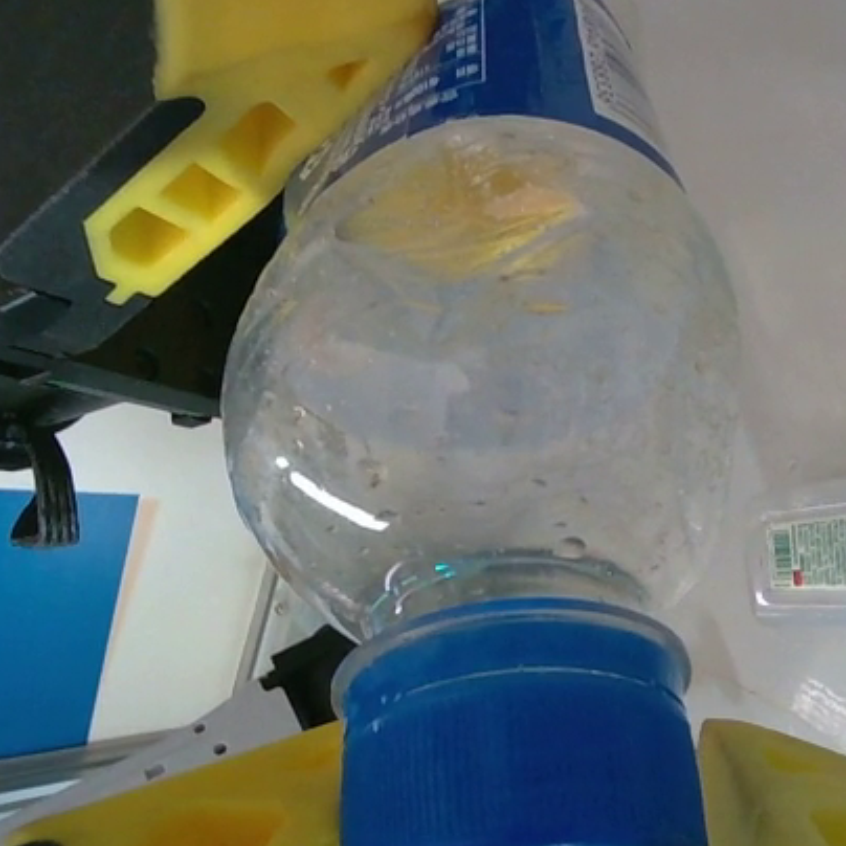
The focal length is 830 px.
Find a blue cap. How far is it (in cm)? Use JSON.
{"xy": [520, 767], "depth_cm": 6.5}
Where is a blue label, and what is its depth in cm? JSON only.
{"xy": [507, 55], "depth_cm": 10.6}
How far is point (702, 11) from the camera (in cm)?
44.7
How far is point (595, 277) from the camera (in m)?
0.088
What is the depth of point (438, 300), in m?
0.085
